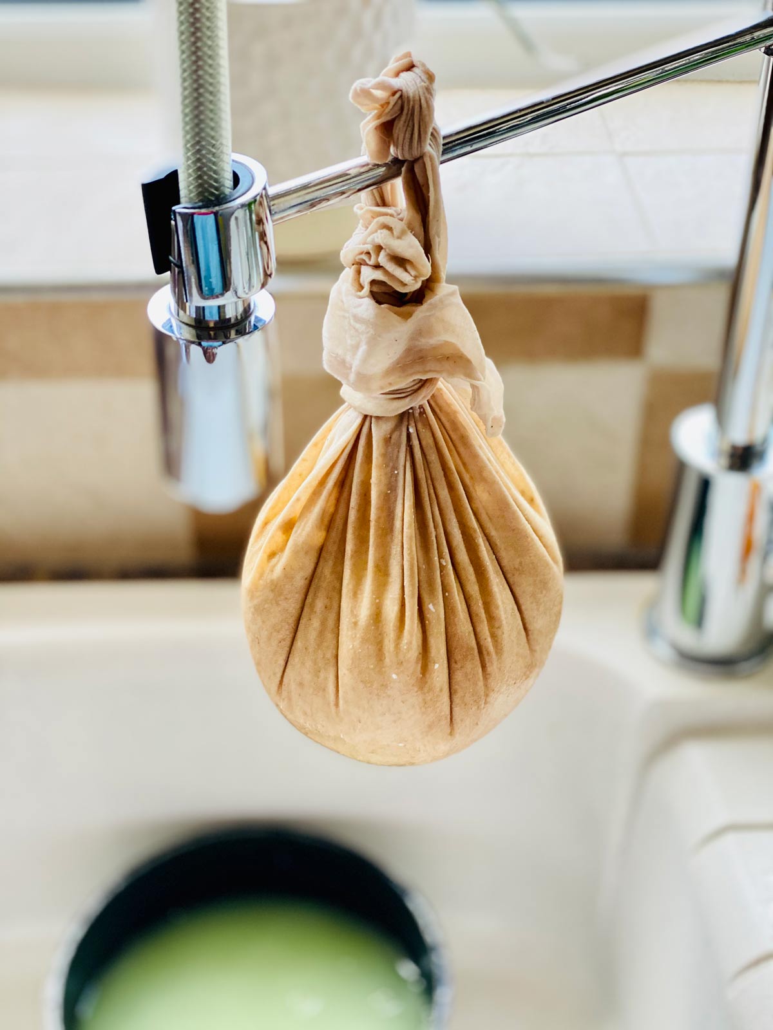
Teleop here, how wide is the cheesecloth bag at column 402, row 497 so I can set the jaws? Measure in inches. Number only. 4
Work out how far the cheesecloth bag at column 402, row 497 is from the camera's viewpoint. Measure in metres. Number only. 0.57
